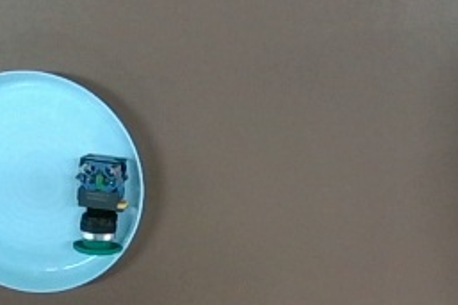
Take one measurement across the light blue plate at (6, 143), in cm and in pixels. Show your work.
Physical span ~ 18.4 cm
Opposite edges: (32, 72), (32, 291)
Span in the image = 291 - 72 = 219 px
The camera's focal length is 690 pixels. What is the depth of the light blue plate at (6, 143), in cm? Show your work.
Depth = focal length * physical span / span in the image = 690 * 18.4 / 219 = 58.0 cm
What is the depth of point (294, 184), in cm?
56.9
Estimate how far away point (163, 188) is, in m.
0.577
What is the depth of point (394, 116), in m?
0.551
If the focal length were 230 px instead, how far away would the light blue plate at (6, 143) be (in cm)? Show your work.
Depth = focal length * physical span / span in the image = 230 * 18.4 / 219 = 19.3 cm
